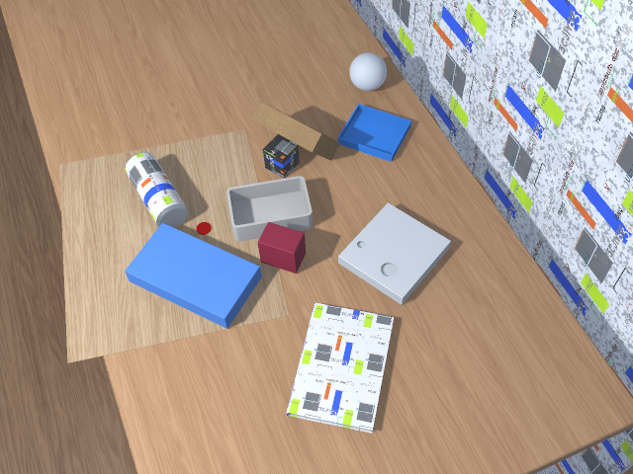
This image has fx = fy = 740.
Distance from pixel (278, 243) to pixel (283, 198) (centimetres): 13.3
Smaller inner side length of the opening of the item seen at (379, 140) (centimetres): 8.3
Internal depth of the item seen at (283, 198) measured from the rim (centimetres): 3.3
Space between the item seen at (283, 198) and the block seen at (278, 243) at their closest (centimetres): 1.2
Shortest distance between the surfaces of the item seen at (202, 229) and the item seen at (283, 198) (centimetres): 3.4
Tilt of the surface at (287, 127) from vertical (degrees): 54
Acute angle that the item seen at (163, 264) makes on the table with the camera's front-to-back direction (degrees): 59
